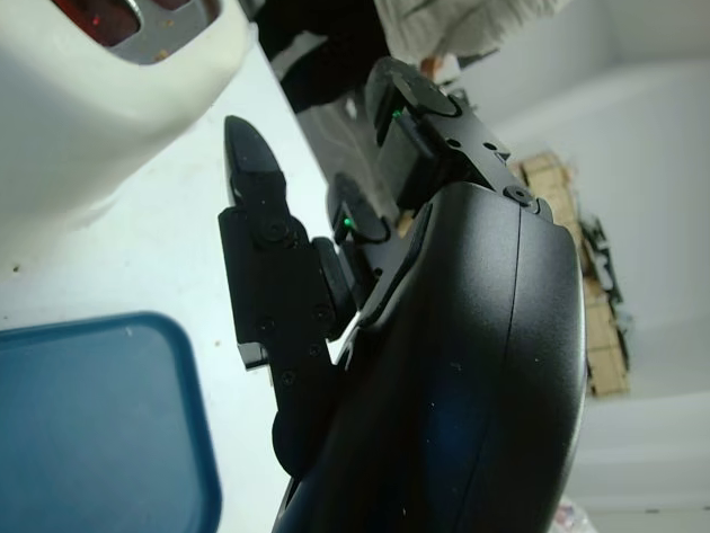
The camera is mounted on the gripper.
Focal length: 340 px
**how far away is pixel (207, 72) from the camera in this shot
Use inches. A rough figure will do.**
about 5in

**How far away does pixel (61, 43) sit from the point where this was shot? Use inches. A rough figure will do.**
about 3in

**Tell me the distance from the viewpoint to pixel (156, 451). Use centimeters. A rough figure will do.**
about 22cm

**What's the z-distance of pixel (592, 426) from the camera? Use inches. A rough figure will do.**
about 124in

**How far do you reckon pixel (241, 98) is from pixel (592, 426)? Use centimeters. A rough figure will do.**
about 396cm

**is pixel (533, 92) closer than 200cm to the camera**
no

